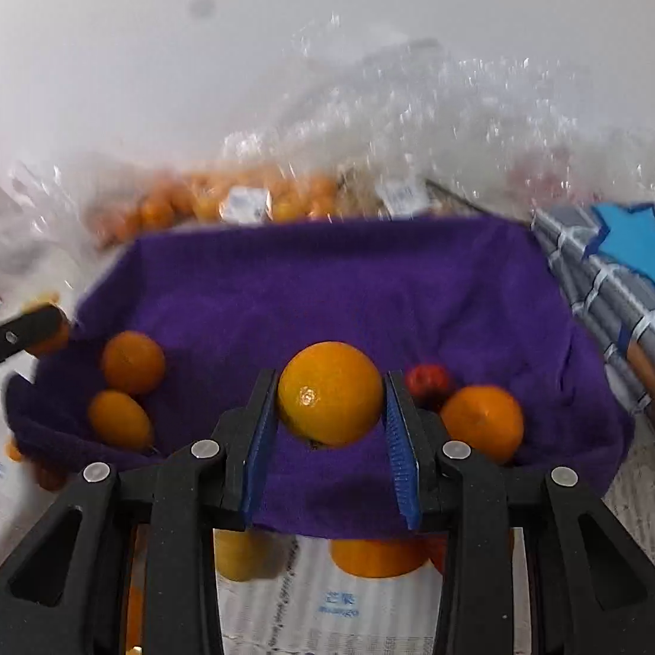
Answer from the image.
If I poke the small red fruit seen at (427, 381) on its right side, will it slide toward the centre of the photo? yes
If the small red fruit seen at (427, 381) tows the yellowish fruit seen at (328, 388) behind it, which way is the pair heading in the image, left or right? right
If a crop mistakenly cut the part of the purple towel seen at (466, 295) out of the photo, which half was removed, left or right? right
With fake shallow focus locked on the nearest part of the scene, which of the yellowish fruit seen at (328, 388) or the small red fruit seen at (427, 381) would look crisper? the yellowish fruit
